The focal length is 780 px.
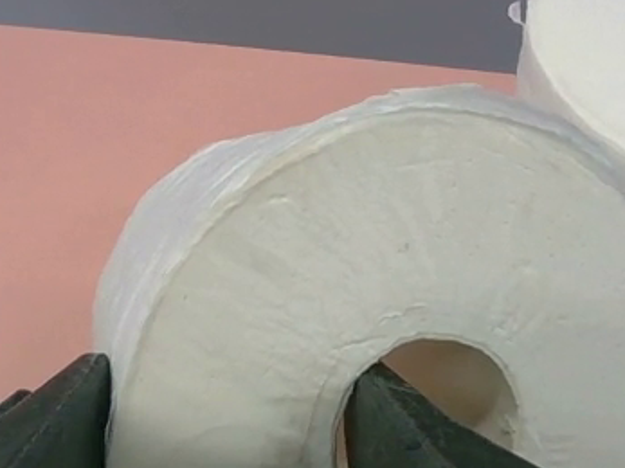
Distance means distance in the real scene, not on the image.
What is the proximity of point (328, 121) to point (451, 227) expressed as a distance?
0.03m

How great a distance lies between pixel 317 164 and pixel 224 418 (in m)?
0.04

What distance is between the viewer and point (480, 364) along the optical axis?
0.14 metres

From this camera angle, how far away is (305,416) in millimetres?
130

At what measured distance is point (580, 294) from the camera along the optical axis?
0.447 ft

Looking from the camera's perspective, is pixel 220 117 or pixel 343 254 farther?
pixel 220 117

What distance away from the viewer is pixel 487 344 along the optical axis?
135 millimetres

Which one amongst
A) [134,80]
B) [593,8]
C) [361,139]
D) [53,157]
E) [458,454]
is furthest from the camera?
[134,80]

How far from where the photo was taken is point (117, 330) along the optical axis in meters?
0.13

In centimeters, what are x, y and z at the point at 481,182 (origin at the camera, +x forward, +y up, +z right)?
(12.8, 0.8, 2.7)

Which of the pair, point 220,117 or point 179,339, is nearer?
point 179,339

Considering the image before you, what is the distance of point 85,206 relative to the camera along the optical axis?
0.32 metres

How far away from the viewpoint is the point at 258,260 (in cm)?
12.3

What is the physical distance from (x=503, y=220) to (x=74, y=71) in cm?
29.5

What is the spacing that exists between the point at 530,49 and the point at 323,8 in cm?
40.5

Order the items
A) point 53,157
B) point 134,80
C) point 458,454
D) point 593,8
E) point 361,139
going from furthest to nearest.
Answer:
point 134,80 → point 53,157 → point 593,8 → point 361,139 → point 458,454

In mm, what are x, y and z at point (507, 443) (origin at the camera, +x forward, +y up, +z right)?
(141, -37, 34)

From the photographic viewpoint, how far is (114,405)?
0.415 ft

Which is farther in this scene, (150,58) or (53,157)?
(150,58)

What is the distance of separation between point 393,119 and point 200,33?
52.6 cm

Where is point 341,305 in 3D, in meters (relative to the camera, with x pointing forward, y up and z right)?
(0.127, -0.012, 0.004)

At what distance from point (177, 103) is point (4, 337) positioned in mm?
134

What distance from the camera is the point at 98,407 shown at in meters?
0.13
